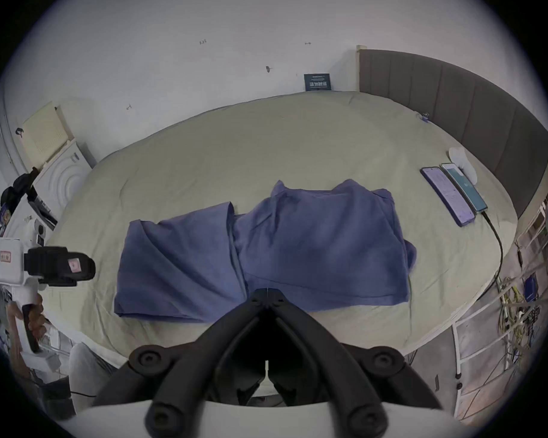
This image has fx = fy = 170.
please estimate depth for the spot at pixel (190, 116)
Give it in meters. 0.876
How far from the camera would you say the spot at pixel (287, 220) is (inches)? 8.0
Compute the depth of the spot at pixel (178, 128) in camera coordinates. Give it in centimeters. 71.3
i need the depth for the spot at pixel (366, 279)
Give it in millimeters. 156
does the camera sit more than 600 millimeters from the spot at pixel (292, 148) no
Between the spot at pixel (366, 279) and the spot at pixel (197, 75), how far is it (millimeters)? 1201
